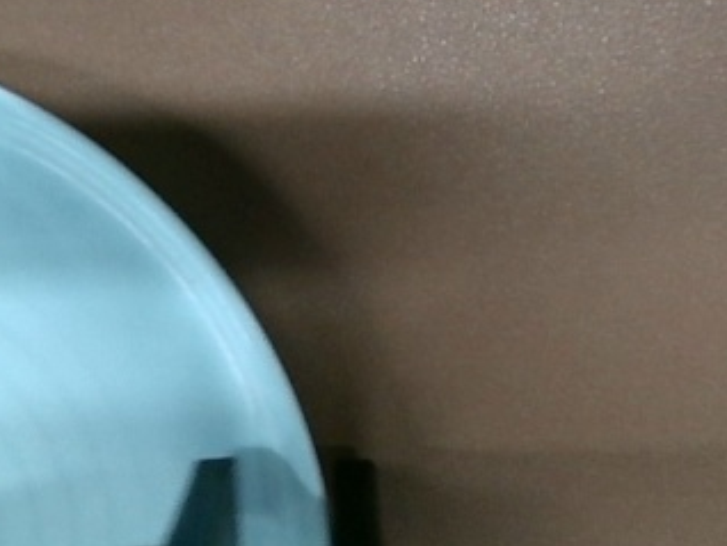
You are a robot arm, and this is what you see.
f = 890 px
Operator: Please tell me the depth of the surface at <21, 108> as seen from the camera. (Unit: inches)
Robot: 5 in
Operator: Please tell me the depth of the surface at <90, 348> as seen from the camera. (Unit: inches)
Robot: 6 in
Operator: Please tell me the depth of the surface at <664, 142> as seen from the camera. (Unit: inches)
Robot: 6 in
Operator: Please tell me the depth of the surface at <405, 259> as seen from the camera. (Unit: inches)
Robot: 6 in
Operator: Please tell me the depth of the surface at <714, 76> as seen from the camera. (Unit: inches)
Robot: 6 in
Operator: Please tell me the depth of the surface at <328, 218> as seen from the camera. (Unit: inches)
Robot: 6 in
